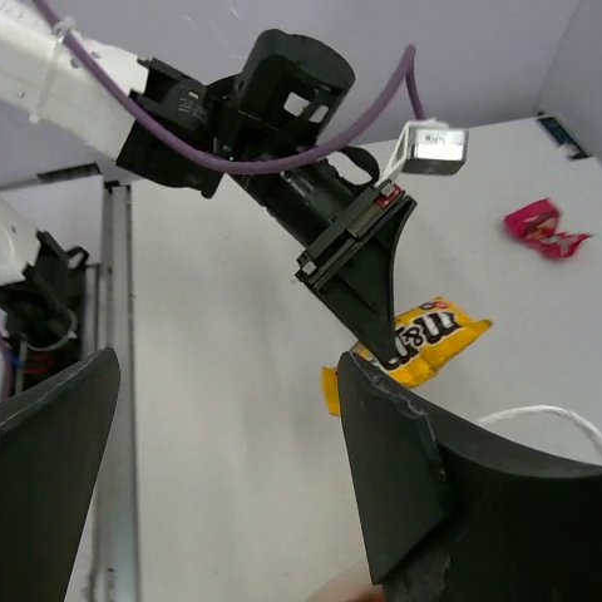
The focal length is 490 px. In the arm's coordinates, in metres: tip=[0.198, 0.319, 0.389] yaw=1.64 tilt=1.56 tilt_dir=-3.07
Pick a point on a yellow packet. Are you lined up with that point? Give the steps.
Yellow packet: at (433, 331)
Spot straight below the gripper: (267, 582)
Offset right in the image ≈ 0.133 m
Offset up in the image ≈ 0.136 m
Image right, in the arm's axes = (cos(yaw), sin(yaw)) = (cos(1.64), sin(1.64)) = (-0.069, 0.998)
Image up, in the arm's axes = (-sin(yaw), cos(yaw)) = (-0.998, -0.069)
Move = offset right × image right + offset up × image up = 0.133 × (-0.069, 0.998) + 0.136 × (-0.998, -0.069) = (-0.145, 0.123) m
New position = tip + move = (0.198, 0.319) + (-0.145, 0.123) = (0.053, 0.442) m
Distance to move = √((-0.145)² + 0.123²) = 0.190 m
Lined up (within 0.02 m)? 0.190 ≥ 0.02, so no
